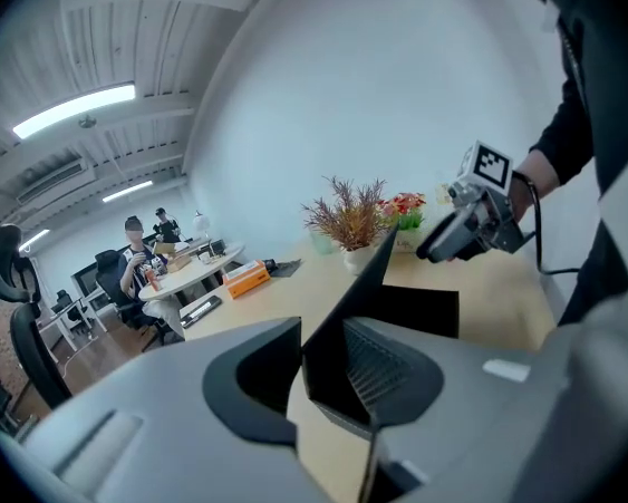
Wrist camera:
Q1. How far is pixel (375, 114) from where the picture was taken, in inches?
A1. 26.8in.

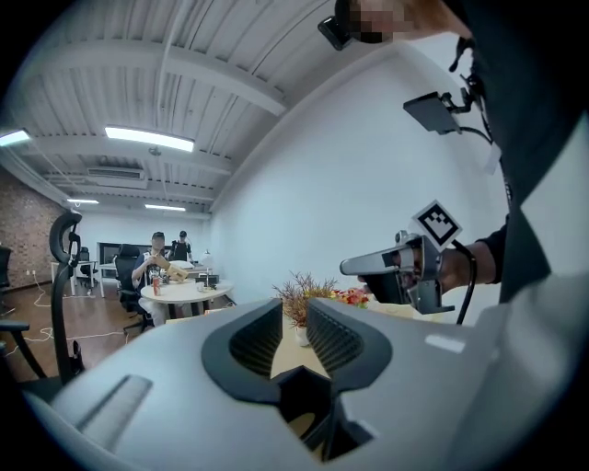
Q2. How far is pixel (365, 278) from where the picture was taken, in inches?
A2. 8.0in.

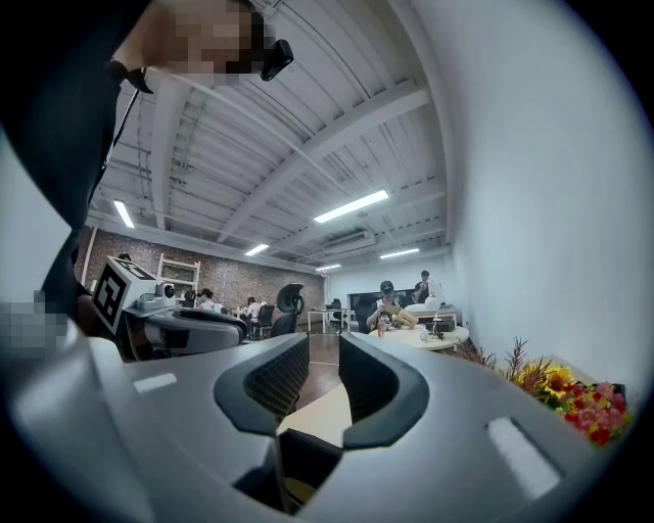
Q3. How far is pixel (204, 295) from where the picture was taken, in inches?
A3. 96.3in.

